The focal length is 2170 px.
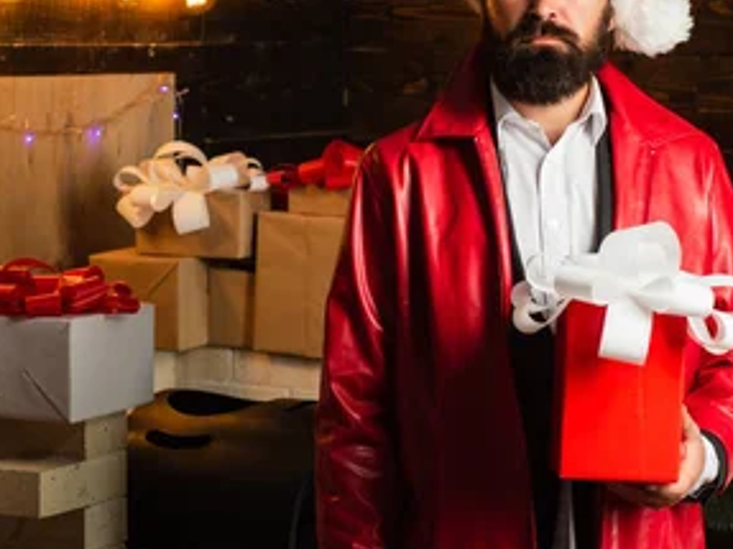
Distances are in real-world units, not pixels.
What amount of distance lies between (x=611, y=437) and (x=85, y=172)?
231 cm

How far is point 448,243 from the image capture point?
2.42 metres

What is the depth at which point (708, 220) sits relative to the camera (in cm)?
250

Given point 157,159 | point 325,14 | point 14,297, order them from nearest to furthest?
1. point 14,297
2. point 157,159
3. point 325,14

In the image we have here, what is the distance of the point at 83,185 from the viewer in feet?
14.2

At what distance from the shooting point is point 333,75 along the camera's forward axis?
5386mm

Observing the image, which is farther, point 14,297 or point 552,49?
point 14,297

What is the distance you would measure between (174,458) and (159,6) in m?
1.41

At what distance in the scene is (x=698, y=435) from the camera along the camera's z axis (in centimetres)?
232

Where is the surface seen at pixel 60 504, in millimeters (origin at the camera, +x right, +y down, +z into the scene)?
(-466, 350, 3336)

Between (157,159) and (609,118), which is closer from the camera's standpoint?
(609,118)

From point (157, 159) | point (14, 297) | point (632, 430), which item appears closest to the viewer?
point (632, 430)

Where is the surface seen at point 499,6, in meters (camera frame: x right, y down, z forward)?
(0.15, -0.31, 2.52)

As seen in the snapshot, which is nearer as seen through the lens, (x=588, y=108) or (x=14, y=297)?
(x=588, y=108)

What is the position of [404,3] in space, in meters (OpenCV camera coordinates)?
(0.09, -0.67, 5.38)

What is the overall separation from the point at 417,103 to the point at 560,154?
9.55 feet

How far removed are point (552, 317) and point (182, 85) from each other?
2.56m

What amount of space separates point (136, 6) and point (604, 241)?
244 centimetres

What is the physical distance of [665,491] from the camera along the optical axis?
7.42 ft

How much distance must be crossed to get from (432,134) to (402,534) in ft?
1.50

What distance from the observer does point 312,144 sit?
530 centimetres

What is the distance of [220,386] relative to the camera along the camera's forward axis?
417cm

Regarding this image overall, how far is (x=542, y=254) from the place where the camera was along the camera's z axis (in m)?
2.39
